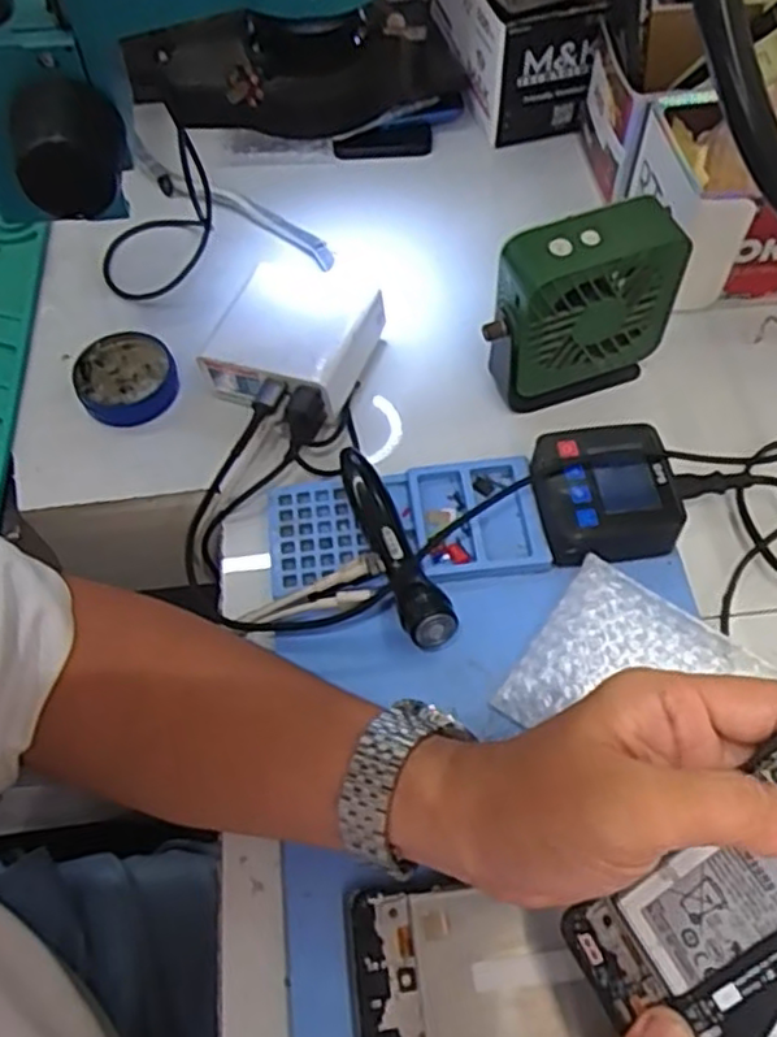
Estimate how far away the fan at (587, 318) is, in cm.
47.5
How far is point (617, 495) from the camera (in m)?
0.43
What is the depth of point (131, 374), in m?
0.52
